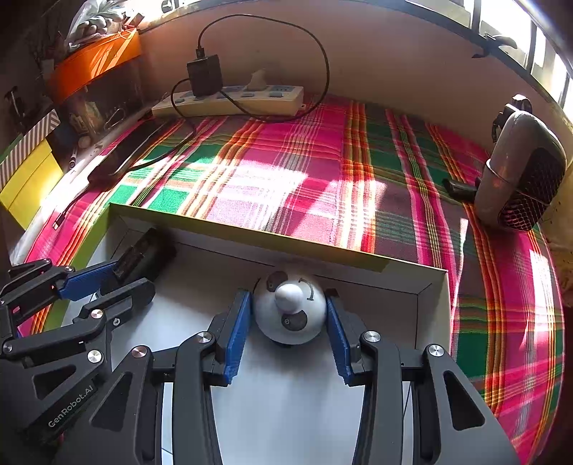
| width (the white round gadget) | 1.5 in |
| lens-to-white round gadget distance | 4.0 in |
